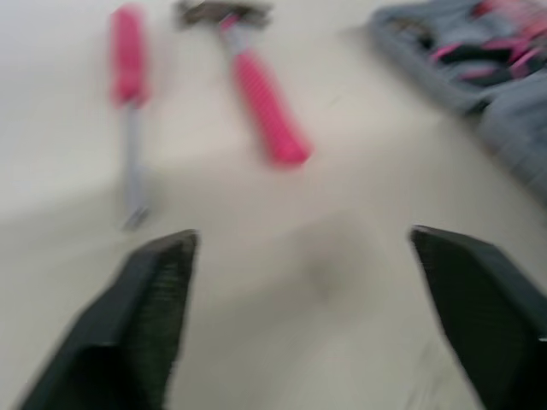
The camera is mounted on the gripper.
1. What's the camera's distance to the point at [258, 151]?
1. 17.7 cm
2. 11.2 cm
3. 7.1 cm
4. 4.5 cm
1
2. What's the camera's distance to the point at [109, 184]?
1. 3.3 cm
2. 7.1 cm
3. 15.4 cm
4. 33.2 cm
3
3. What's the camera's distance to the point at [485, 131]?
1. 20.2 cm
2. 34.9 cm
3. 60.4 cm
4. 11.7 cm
1
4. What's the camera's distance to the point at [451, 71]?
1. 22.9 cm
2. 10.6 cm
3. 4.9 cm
1
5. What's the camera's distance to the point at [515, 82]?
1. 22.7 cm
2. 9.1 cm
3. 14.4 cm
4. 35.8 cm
1
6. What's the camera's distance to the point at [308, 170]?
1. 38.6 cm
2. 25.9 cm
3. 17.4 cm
3
